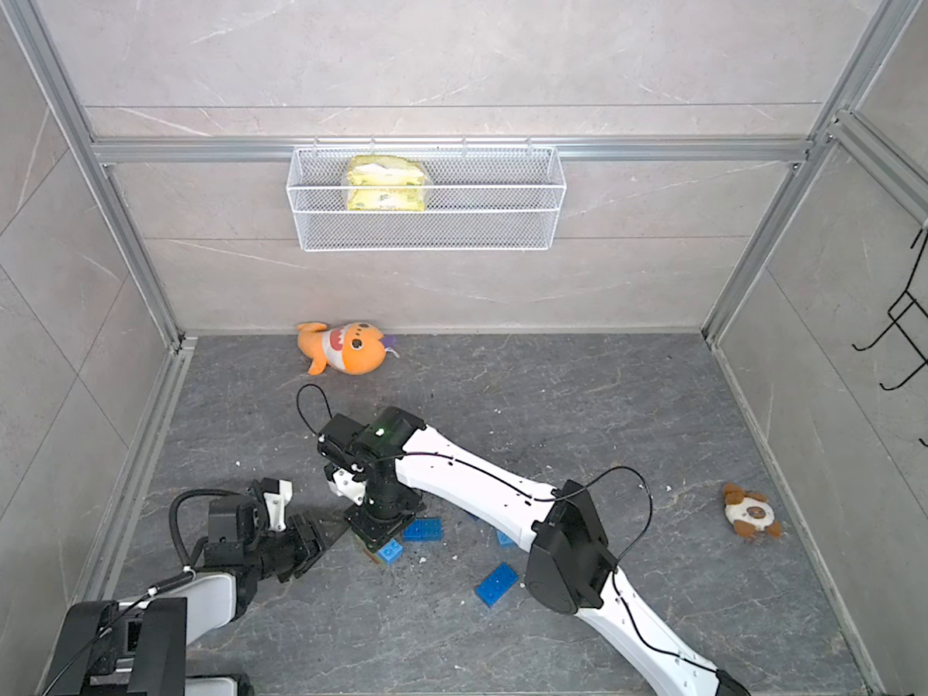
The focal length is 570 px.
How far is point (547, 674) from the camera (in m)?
0.807
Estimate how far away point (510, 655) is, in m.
0.820
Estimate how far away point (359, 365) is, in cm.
110.1
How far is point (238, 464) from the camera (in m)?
1.029
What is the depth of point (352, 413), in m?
1.098
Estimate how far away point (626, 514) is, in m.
0.964
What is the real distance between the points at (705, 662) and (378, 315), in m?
0.852
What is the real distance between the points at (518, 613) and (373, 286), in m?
0.678
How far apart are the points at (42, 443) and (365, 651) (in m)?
0.574
